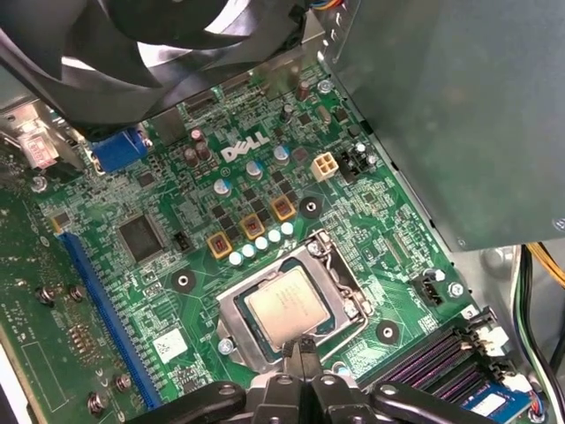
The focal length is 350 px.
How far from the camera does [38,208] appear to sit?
0.515 ft

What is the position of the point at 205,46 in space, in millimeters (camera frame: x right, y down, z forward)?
(-30, -66, 136)

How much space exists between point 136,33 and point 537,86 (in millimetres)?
122

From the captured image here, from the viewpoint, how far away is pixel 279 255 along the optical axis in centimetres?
18.1

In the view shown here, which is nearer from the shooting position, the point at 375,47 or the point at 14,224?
the point at 14,224

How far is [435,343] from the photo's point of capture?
0.574 ft

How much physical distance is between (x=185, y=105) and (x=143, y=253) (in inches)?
3.22

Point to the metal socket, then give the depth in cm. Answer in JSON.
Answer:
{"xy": [231, 312], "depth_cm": 17.1}

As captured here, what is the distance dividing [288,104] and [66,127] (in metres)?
0.109

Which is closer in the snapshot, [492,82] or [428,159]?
[492,82]

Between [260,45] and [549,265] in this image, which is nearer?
[260,45]

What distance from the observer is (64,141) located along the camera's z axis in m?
0.174

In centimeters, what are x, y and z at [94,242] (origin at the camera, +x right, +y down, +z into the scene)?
(-9.5, 1.3, 17.5)

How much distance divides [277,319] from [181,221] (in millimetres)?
70

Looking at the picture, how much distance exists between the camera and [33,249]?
0.135 m

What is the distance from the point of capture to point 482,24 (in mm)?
114

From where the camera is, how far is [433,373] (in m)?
0.173

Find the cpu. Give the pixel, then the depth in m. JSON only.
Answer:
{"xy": [288, 305], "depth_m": 0.172}

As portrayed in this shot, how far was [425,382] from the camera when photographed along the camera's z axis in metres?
0.172
